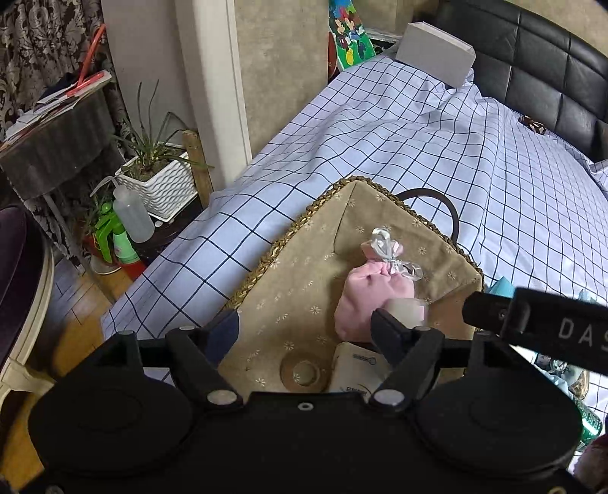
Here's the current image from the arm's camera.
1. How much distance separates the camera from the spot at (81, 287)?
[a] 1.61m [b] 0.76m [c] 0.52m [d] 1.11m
b
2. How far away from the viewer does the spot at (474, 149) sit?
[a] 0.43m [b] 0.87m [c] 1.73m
a
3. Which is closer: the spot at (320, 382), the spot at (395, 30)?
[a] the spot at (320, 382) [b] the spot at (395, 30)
a
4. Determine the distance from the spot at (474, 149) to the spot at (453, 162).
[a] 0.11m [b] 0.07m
b
